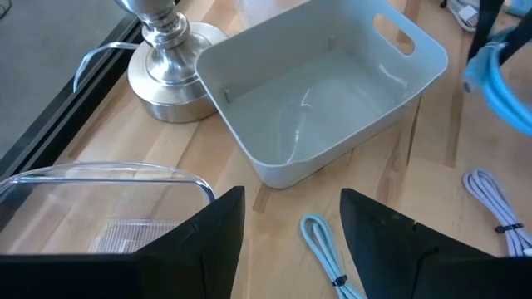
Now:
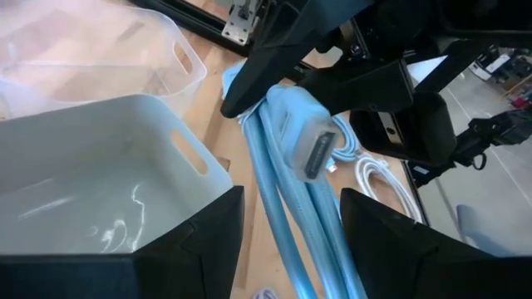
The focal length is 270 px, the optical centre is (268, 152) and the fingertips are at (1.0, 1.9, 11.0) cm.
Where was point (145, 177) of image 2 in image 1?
[348, 68]
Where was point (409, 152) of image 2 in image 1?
out of view
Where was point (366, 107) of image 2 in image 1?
out of view
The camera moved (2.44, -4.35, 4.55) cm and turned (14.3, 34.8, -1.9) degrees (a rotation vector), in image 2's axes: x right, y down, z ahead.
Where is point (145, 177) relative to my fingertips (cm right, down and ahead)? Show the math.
Same point in image 1: (348, 68)
Lens distortion: small
Without the rotation = (348, 68) rotated by (-14.3, -34.8, 1.9) degrees = (180, 139)
Parallax in y = 139 - 177 = -38 px
Pixels from centre = 139 - 152 = -13 px
Depth = (focal length × move down - pixels from centre × move ahead) / parallax = (270 × (-4.35) - (-13) × 4.55) / (-38) = (-1174.5 - (-59.15)) / (-38) = -1115.35 / (-38) = 29.4 cm
Right of the camera = (x - centre x) × depth / focal length = (145 - 268) × 29.4 / 270 = -13.4 cm
Down from the camera = (y - centre y) × depth / focal length = (177 - 152) × 29.4 / 270 = 2.7 cm
Offset = (right, down, depth) - fingertips = (-13.4, 2.7, 29.4) - (1.0, 1.9, 11.0) = (-14.4, 0.8, 18.4) cm
Would closing now pinch that exact spot? no
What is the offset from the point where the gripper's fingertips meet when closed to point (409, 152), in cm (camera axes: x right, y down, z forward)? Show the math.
Same point in image 1: out of view, so can't triangulate
Depth by eye ≈ 17.2 cm
Right of the camera = (x - centre x) × depth / focal length = (409 - 268) × 17.2 / 270 = 9.0 cm
Down from the camera = (y - centre y) × depth / focal length = (152 - 152) × 17.2 / 270 = 0.0 cm
Offset = (right, down, depth) - fingertips = (9.0, 0.0, 17.2) - (1.0, 1.9, 11.0) = (8.0, -1.9, 6.2) cm
Would closing now pinch that exact spot? no
